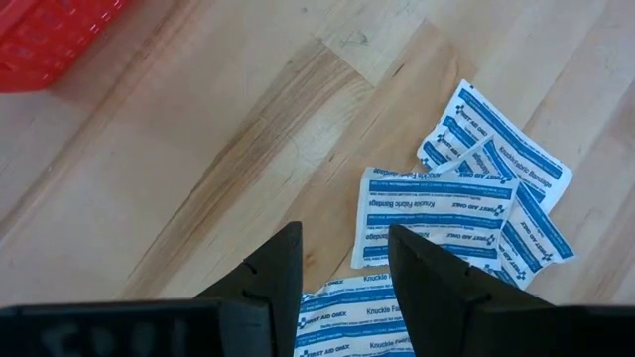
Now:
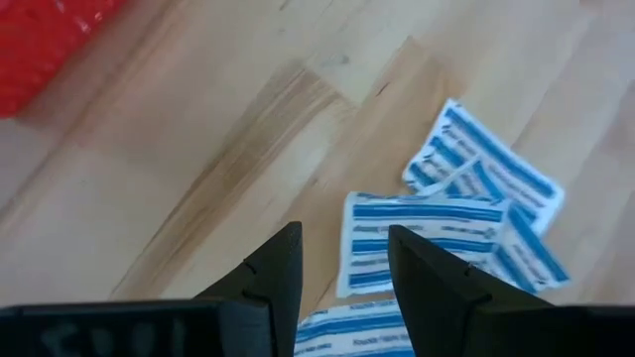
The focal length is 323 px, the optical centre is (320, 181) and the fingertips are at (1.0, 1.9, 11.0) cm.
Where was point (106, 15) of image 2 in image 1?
out of view
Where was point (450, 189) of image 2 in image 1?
[462, 168]
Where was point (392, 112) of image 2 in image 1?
[407, 92]
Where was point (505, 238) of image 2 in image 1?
[513, 215]
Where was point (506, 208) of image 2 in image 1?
[515, 187]
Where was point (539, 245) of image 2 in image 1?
[546, 223]
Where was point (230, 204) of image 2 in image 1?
[252, 178]
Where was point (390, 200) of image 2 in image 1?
[404, 177]
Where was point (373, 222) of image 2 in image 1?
[387, 197]
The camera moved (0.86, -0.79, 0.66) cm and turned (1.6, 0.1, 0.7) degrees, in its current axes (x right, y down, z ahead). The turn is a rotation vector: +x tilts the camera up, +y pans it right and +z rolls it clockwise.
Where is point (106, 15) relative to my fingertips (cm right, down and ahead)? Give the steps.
In image 1: out of view, so can't triangulate
Estimated depth ≈ 13.7 cm
Right of the camera ≈ -9.2 cm
Down from the camera ≈ -7.2 cm
Offset = (right, down, depth) - fingertips = (-9.2, -7.2, 13.7) - (1.0, 1.9, 11.0) = (-10.2, -9.1, 2.7) cm
Between the fingers? no
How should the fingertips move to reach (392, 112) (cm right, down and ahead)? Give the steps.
In image 1: (407, 92)
Lens distortion: small
Corrected for the turn = (407, 92) rotated by (-1.6, -0.1, -0.7) degrees = (405, 101)
Disparity in x = 405 - 392 = 13 px
Pixels from centre = 405 - 320 = 85 px
Depth = (focal length * move right - pixels from centre * move ahead) / disparity = (323 * 0.86 - 85 * 0.66) / 13 = (277.78 - 56.1) / 13 = 221.68 / 13 = 17.1 cm
Right of the camera = (x - centre x) * depth / focal length = (392 - 320) * 17.1 / 323 = 3.8 cm
Down from the camera = (y - centre y) * depth / focal length = (112 - 181) * 17.1 / 323 = -3.7 cm
Offset = (right, down, depth) - fingertips = (3.8, -3.7, 17.1) - (1.0, 1.9, 11.0) = (2.8, -5.6, 6.1) cm
Between the fingers? no
